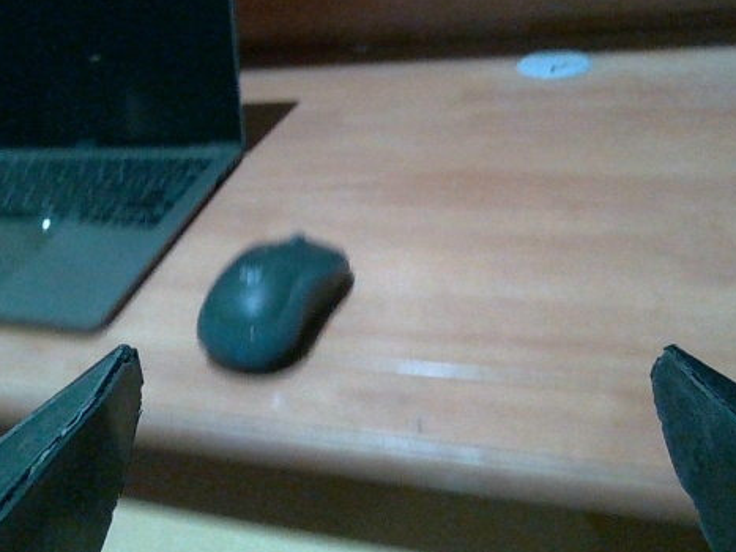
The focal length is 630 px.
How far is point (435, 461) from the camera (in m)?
0.250
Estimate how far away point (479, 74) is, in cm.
60.7
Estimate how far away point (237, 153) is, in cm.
49.6
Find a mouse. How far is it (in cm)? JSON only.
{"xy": [265, 313], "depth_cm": 29.4}
